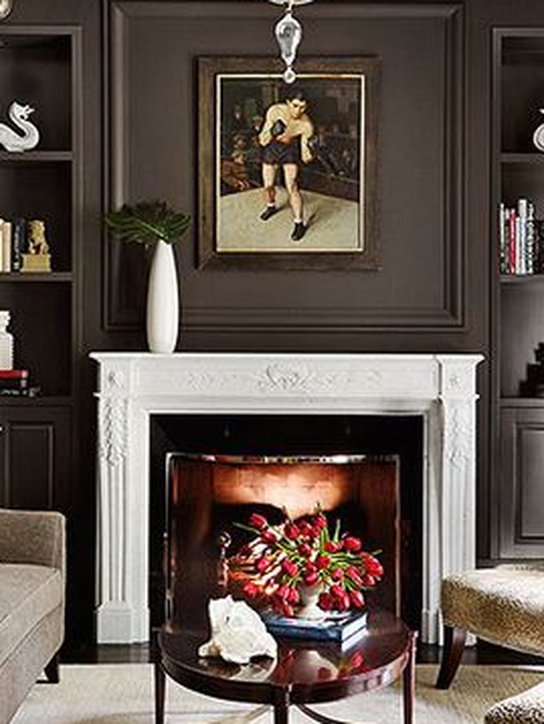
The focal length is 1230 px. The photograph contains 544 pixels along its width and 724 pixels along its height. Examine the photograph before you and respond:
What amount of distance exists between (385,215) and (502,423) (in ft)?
3.29

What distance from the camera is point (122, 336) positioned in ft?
16.9

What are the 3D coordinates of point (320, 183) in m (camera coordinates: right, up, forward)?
(0.20, 0.75, 5.18)

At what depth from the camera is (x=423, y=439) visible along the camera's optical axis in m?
5.10

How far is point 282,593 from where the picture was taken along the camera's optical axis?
347 centimetres

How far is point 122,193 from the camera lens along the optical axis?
5.16 metres

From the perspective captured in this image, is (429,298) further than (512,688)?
Yes

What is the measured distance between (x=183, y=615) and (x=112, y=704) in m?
0.64

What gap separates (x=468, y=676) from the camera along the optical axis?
14.9 feet

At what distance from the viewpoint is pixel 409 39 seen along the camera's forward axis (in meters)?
5.15

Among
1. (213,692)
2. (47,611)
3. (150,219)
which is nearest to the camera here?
(213,692)

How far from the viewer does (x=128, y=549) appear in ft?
16.6

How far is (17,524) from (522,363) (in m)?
2.28

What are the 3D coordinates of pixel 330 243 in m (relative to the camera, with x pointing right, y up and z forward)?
(0.25, 0.50, 5.18)

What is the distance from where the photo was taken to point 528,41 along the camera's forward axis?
5158mm

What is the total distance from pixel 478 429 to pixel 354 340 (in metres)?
0.63

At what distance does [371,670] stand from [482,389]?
7.05ft

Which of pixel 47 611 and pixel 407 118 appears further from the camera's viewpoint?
pixel 407 118

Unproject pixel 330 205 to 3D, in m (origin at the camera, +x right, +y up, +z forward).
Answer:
(0.25, 0.66, 5.18)

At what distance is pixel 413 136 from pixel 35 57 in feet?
5.52

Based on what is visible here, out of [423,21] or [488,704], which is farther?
[423,21]

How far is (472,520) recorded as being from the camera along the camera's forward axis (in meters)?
5.04

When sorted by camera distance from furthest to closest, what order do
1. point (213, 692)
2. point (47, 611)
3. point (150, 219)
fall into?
point (150, 219), point (47, 611), point (213, 692)
